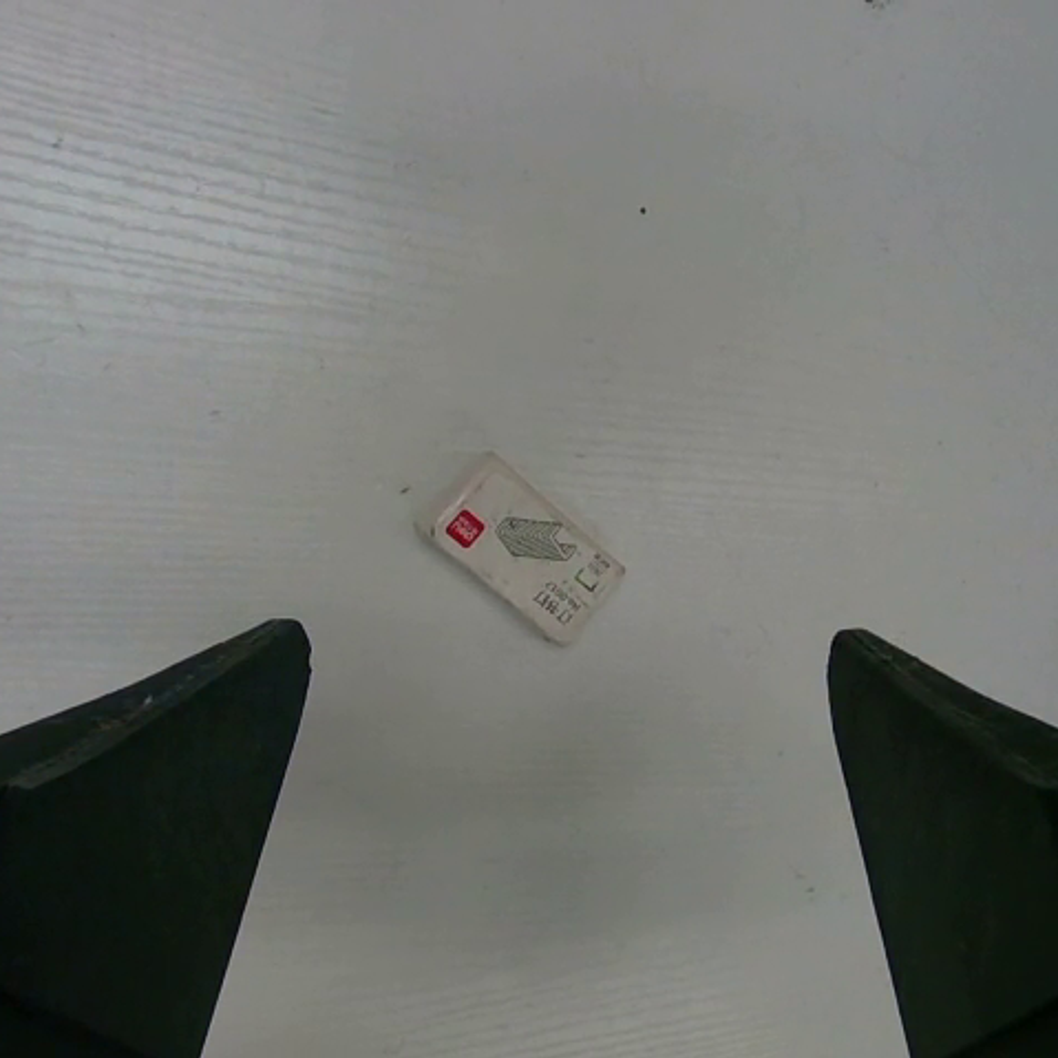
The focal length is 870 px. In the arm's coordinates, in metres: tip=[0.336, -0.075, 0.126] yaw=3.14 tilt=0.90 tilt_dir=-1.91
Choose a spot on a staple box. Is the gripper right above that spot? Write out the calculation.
Staple box: pixel (524, 548)
Spot straight below the gripper: (432, 584)
Offset right in the image ≈ 0.023 m
Offset up in the image ≈ 0.010 m
Image right, in the arm's axes = (cos(yaw), sin(yaw)) = (cos(3.14), sin(3.14)) = (-1.000, 0.002)
Image up, in the arm's axes = (-sin(yaw), cos(yaw)) = (-0.002, -1.000)
Move = offset right · image right + offset up · image up = 0.023 · (-1.000, 0.002) + 0.010 · (-0.002, -1.000) = (-0.023, -0.010) m
Goal = tip + move = (0.336, -0.075) + (-0.023, -0.010) = (0.313, -0.085) m
Length of the move = √((-0.023)² + (-0.010)²) = 0.025 m
Lined up (within 0.02 m)? 0.025 ≥ 0.02, so no
